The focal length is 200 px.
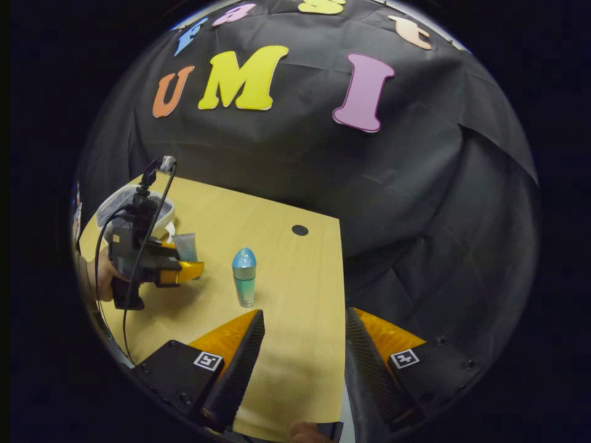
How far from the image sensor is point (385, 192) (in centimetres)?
65.1

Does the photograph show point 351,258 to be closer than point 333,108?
No

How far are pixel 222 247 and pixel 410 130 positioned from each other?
0.732 metres

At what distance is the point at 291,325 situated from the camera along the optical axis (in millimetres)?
341

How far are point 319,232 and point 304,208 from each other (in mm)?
154

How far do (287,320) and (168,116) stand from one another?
103.4 cm

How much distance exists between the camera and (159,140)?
71.5 centimetres

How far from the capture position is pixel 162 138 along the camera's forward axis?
70.5 cm

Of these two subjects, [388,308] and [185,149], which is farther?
[388,308]

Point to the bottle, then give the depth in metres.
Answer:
[244,277], 0.285 metres

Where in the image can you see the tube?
(186, 246)

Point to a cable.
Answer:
(127, 322)

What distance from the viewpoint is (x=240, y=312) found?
13.52 inches

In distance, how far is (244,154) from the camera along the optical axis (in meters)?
0.648

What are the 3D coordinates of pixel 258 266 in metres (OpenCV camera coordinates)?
(-0.093, 0.126, 0.465)

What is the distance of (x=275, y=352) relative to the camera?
0.928 feet

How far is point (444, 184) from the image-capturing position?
23.11 inches

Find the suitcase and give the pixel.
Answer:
(117, 206)

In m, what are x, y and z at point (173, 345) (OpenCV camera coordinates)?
(-0.067, 0.074, 0.066)

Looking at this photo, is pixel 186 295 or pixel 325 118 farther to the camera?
pixel 325 118

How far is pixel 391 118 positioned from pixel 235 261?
0.649 m
